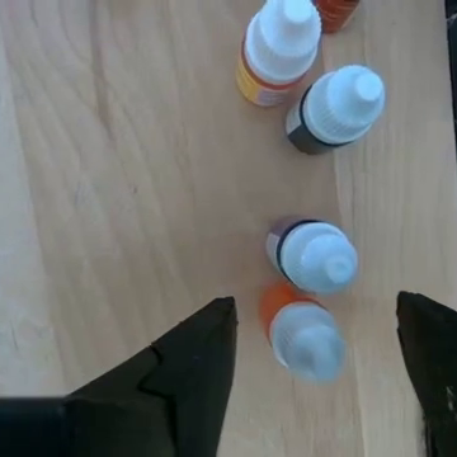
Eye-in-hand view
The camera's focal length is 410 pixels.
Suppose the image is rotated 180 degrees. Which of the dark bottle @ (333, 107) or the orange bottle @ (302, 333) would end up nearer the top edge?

The orange bottle.

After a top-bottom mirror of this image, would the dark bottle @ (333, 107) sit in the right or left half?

Right.

